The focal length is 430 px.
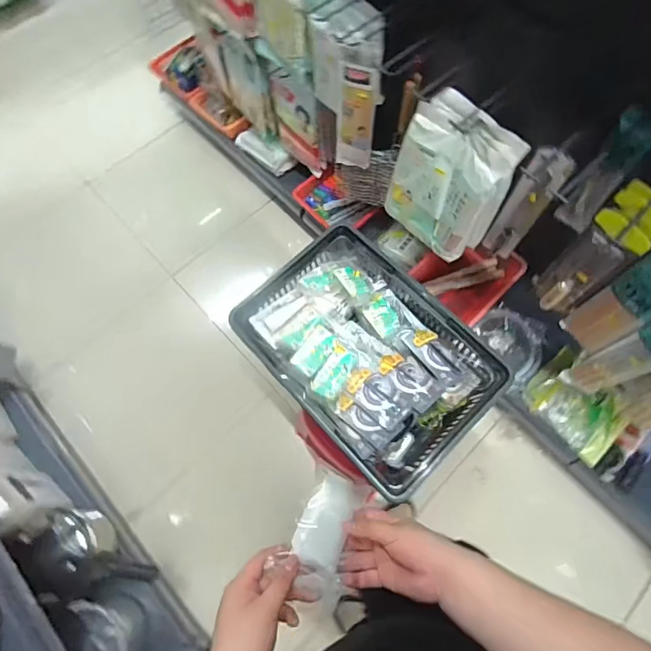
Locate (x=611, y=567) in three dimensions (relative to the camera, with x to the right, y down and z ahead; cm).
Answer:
(84.5, 71.1, 125.8)

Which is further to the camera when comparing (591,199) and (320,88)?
(320,88)

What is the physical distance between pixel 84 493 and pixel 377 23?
4.758ft

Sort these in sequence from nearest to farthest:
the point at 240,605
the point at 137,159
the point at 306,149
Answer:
the point at 240,605
the point at 306,149
the point at 137,159

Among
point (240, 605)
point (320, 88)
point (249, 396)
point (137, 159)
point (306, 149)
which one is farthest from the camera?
point (137, 159)

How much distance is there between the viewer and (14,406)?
1298 mm

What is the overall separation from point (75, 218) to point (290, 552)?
1.51m

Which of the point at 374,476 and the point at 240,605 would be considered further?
the point at 374,476

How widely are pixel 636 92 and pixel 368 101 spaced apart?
53.6 centimetres

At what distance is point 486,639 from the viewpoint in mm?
416

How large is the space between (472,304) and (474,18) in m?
0.78

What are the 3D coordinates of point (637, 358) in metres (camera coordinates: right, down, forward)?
(0.618, 0.065, 0.820)

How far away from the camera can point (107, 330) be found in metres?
1.53

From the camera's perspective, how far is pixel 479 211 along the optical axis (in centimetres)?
85.4

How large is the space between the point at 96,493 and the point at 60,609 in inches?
13.64

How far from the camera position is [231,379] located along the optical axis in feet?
5.22

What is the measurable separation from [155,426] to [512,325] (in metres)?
1.25

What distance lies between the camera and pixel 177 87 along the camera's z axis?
5.210ft

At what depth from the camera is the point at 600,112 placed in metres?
0.87

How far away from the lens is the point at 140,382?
5.142ft

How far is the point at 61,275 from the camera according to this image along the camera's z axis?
58.71 inches

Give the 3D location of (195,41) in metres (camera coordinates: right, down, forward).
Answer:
(-0.466, -1.023, 1.531)

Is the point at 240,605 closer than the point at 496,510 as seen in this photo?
Yes
